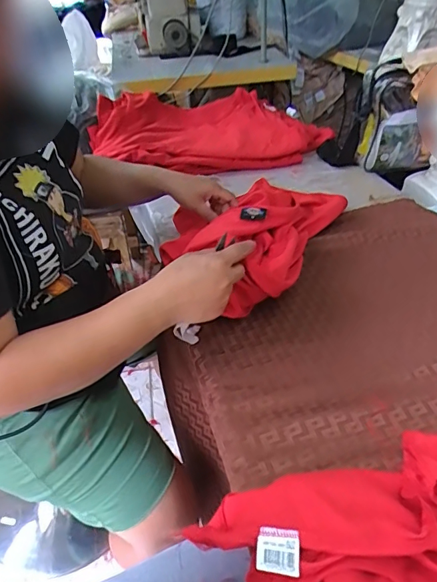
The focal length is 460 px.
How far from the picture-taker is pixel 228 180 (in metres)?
1.019

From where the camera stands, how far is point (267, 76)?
1463 mm

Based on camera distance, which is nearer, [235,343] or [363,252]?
[235,343]

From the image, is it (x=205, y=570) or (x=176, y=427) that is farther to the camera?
(x=176, y=427)

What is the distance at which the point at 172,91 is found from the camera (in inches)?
55.03

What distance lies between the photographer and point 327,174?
1.003 meters

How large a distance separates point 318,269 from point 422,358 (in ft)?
0.709

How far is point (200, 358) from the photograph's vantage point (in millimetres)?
586

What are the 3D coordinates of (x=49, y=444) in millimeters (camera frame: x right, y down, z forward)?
(-233, 212, 628)

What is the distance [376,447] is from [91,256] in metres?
0.454

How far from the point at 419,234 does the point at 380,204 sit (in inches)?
4.55

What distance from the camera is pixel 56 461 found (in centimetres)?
63.2

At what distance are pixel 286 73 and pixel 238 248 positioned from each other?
3.866ft

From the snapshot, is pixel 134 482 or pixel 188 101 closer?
pixel 134 482

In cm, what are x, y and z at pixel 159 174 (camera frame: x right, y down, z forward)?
(-9.9, -19.6, 77.0)

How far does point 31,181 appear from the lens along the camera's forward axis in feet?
1.947

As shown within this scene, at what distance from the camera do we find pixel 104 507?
0.638 meters

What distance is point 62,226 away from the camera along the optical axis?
61.9cm

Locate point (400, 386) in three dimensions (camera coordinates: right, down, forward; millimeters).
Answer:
(215, 113, 540)

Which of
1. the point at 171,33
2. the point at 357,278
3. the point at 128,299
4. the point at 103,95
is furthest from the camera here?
the point at 171,33

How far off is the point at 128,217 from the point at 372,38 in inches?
38.18

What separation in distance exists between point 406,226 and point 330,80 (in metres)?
1.115

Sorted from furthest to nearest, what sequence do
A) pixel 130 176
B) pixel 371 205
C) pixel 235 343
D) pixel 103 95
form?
pixel 103 95 > pixel 371 205 > pixel 130 176 > pixel 235 343
